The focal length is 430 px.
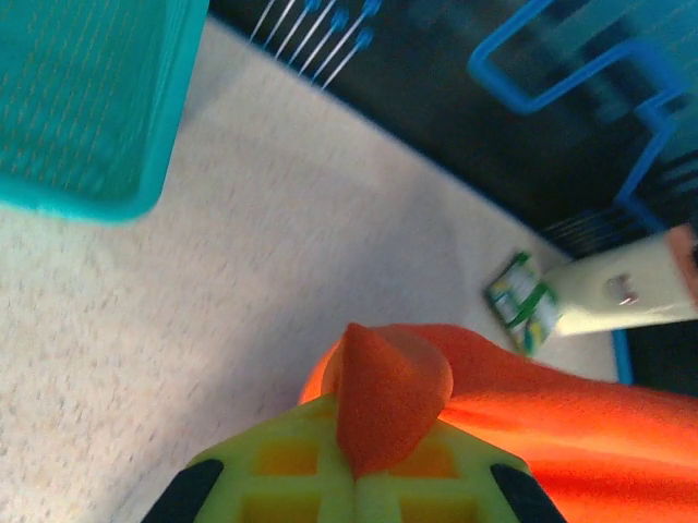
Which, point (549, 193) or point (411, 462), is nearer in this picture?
point (411, 462)

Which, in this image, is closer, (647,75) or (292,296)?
(292,296)

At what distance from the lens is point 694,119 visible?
55.2cm

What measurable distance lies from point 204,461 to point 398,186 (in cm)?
56.1

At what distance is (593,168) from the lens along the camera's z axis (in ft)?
2.131

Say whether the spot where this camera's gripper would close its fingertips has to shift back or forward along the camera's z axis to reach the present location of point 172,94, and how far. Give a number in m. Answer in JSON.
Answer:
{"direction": "forward", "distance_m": 0.226}

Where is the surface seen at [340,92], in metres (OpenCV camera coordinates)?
(-0.011, -0.234, 0.587)

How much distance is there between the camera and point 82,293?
335 millimetres

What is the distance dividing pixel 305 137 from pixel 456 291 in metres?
0.295

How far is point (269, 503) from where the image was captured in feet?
0.191

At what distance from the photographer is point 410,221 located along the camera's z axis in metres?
0.592

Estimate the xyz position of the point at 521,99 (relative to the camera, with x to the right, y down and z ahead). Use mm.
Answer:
(229, -214, 560)

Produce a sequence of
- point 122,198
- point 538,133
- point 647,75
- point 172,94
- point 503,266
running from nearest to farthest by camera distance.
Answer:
point 122,198
point 172,94
point 647,75
point 538,133
point 503,266

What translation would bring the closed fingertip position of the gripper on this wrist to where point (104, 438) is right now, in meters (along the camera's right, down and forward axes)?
(-0.185, 0.099, 0.221)

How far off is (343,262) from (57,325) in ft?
0.935

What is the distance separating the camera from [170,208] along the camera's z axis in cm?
39.7

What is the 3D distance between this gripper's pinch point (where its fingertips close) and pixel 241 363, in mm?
322

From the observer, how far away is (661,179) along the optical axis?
651 millimetres

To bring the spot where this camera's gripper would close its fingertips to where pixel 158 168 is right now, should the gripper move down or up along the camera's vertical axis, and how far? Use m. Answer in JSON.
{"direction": "up", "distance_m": 0.099}

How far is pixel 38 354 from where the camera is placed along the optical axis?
30.7 cm

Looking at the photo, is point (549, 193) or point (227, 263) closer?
point (227, 263)

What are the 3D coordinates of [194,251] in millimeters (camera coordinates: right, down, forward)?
(-145, -9, 399)

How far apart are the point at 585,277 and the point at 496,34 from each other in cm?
41.2

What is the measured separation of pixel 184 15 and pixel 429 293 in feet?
1.352

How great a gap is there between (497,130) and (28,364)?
60.2 cm

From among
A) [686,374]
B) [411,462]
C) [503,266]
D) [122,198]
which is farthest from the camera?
[686,374]

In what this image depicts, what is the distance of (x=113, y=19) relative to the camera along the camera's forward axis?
1.365 ft
